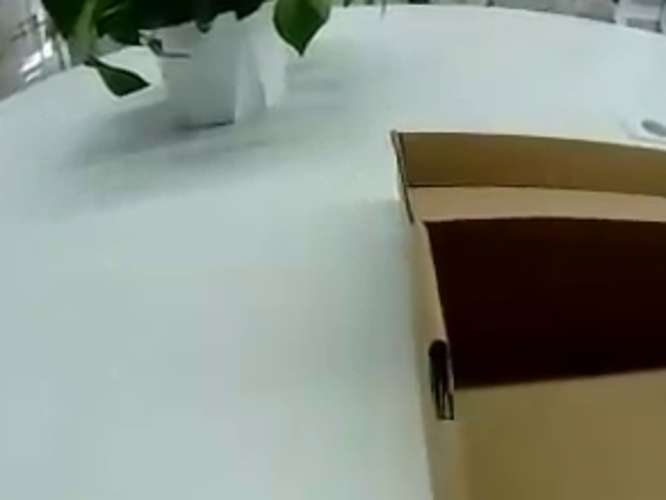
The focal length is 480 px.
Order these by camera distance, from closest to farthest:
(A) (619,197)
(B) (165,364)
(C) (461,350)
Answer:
(C) (461,350)
(B) (165,364)
(A) (619,197)

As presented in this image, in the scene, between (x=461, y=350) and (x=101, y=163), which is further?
(x=101, y=163)

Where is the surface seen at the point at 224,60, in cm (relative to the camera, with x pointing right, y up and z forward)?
(-12.0, 19.4, 46.1)

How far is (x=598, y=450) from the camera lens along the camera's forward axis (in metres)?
0.187

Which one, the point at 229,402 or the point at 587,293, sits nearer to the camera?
the point at 587,293

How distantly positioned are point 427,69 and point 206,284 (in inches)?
16.35

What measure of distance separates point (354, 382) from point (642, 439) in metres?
0.153

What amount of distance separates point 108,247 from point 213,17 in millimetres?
221

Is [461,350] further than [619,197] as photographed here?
No

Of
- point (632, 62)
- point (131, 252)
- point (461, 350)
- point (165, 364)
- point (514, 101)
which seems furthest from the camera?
point (632, 62)

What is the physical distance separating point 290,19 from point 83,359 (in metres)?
0.300

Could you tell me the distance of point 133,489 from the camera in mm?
216

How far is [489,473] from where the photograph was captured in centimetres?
19.1

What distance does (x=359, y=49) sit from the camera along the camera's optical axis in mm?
676

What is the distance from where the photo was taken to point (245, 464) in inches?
8.60

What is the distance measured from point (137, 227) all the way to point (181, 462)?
0.744ft

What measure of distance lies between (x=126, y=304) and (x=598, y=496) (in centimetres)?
31.5

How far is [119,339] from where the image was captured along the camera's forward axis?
0.298 meters

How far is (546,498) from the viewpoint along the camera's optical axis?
0.175m

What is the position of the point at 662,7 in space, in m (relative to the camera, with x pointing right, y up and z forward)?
(1.625, 1.463, 1.961)

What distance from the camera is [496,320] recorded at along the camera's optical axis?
21.7 centimetres

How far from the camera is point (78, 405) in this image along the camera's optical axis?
0.263 metres

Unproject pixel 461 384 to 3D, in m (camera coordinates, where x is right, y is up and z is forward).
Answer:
(0.064, -0.068, 0.229)
